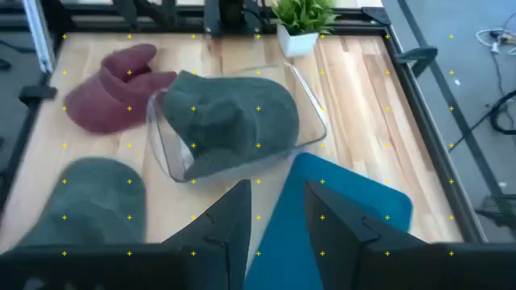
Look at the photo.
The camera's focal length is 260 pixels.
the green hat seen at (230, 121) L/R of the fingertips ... Left.
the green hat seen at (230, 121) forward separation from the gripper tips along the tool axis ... 26.5 cm.
